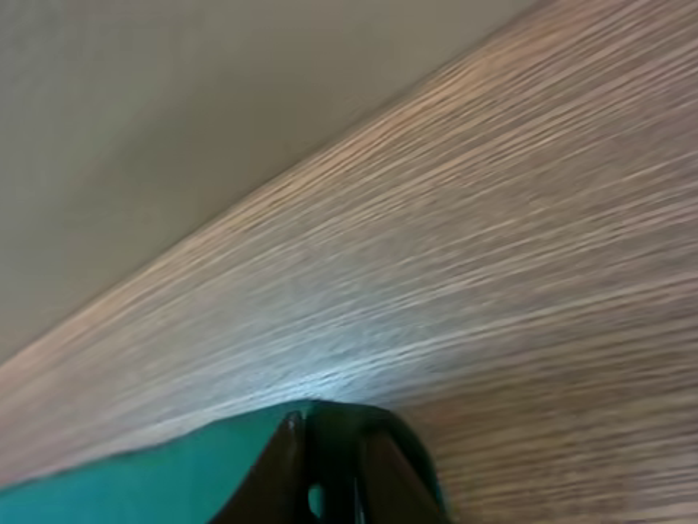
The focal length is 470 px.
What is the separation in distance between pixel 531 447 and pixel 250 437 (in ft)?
0.409

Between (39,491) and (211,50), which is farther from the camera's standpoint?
(39,491)

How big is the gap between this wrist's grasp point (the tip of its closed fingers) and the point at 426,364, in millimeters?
88

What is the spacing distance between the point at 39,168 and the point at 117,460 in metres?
0.175

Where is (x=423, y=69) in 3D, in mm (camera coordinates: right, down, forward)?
(29, -75, 183)

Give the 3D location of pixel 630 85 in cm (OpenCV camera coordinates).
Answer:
(9.3, -5.8, 15.6)

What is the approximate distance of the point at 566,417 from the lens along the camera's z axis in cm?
14.8

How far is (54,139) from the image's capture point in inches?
6.88

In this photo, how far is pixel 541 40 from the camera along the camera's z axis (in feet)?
0.574

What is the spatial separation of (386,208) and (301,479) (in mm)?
141

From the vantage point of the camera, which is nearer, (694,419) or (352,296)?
(694,419)

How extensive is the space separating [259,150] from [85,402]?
0.702 ft

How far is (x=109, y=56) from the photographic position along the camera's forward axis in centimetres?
14.9

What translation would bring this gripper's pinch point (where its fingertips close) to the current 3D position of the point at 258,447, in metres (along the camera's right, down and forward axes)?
(-0.039, 0.050, 0.119)

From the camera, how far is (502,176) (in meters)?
0.174

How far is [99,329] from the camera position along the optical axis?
305 mm

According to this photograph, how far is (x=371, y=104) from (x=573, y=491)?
15.5cm

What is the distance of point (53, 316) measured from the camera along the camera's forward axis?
0.314 m

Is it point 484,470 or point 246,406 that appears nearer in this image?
point 484,470

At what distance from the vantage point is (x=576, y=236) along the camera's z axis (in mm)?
157

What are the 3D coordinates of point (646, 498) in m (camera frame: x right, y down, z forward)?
(0.084, 0.066, 0.133)

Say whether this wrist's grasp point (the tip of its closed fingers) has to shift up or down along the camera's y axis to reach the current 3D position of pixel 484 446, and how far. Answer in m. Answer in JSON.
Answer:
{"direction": "down", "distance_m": 0.028}

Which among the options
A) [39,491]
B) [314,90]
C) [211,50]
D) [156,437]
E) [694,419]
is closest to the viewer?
[694,419]

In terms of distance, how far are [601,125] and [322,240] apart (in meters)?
0.118

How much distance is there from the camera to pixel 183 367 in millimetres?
252

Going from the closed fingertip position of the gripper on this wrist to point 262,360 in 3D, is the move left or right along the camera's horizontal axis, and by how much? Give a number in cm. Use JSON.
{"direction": "left", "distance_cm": 3.9}

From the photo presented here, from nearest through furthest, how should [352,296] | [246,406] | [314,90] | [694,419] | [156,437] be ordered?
[694,419], [314,90], [352,296], [246,406], [156,437]
